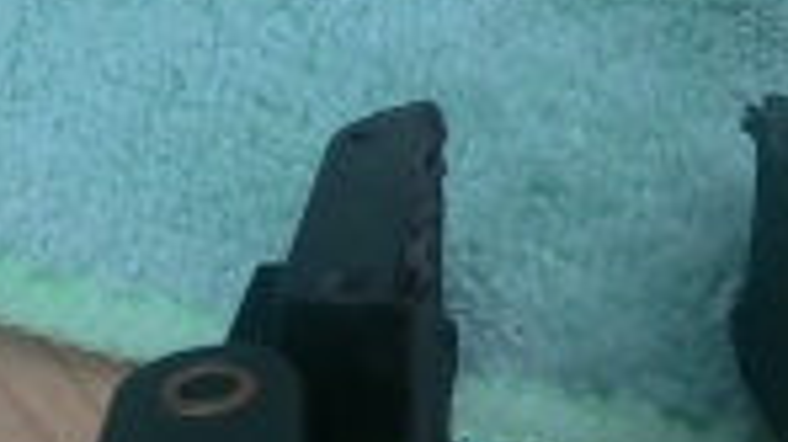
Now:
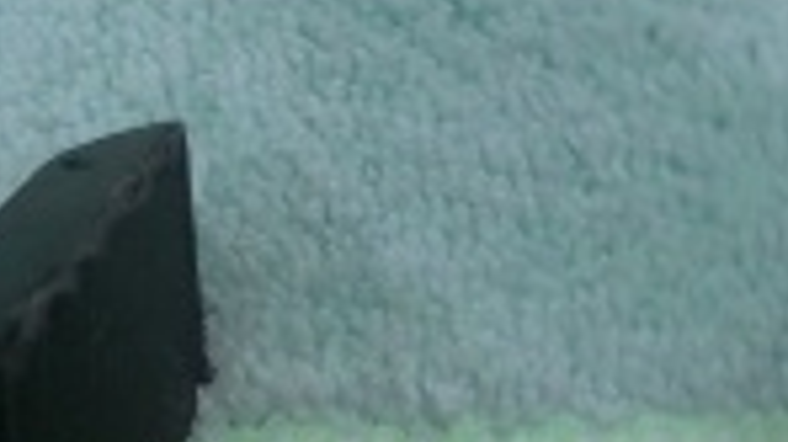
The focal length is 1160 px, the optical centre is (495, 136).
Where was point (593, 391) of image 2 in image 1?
hidden
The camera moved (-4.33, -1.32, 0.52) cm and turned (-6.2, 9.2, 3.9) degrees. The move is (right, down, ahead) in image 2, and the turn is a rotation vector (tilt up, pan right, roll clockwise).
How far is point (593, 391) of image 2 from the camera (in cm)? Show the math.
Same point in image 1: hidden, so can't triangulate
Depth: about 10.5 cm
